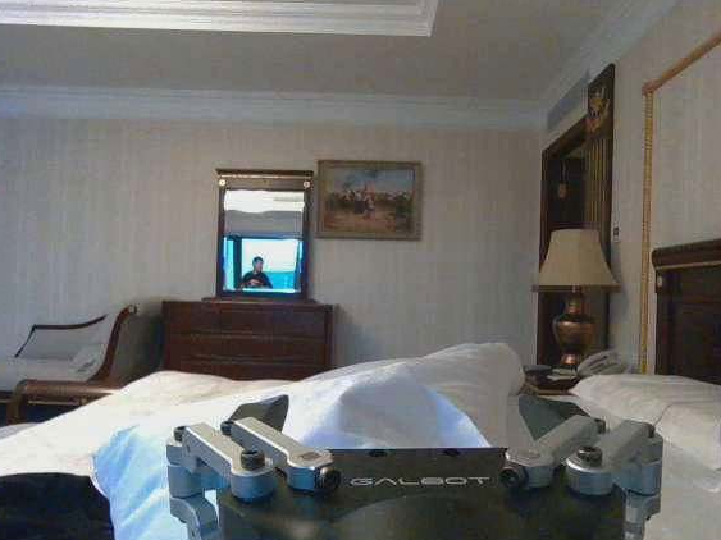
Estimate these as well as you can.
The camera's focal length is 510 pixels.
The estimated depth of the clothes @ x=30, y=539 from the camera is 61 cm.
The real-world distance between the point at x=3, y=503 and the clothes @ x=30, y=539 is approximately 7 cm.
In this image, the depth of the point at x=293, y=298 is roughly 386 cm.
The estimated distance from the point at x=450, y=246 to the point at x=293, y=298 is 126 cm.
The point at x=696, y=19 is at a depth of 202 cm.
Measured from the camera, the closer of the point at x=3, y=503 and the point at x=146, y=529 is the point at x=146, y=529.
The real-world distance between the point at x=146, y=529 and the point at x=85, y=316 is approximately 397 cm.
